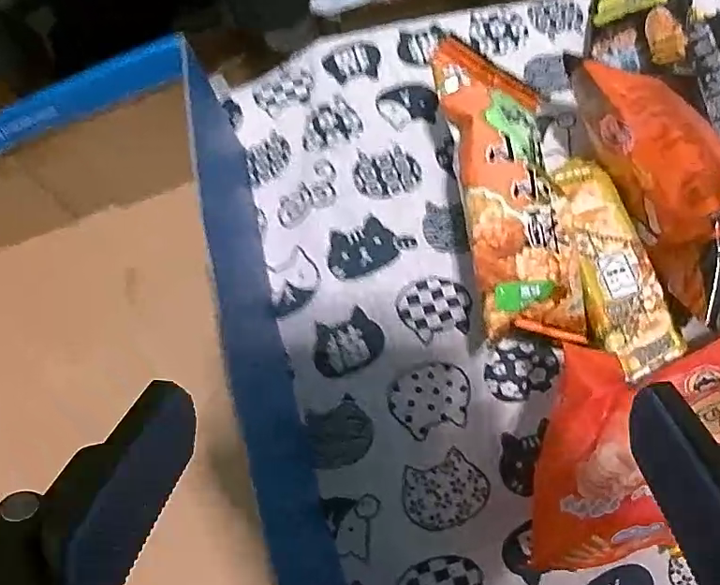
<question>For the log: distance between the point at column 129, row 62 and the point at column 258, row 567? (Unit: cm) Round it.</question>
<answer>26</answer>
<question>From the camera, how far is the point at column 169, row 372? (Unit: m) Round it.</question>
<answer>0.31</answer>
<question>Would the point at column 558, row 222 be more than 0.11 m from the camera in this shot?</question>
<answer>yes</answer>
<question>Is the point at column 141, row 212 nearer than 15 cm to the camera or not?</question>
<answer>no</answer>
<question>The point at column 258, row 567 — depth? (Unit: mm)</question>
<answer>269</answer>
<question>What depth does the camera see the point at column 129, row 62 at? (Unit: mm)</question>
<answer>251</answer>
